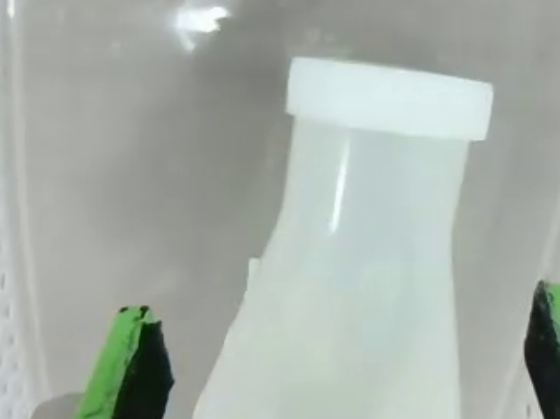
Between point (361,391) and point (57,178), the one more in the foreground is point (361,391).
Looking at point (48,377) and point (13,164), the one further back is point (48,377).
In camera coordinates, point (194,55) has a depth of 186 millimeters.
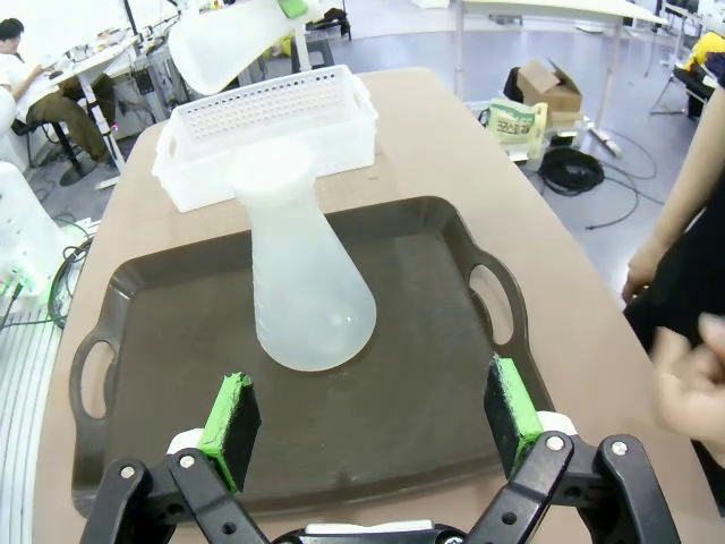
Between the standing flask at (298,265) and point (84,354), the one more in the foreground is the standing flask at (298,265).
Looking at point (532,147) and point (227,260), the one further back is point (532,147).
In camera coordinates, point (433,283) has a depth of 379 millimeters.
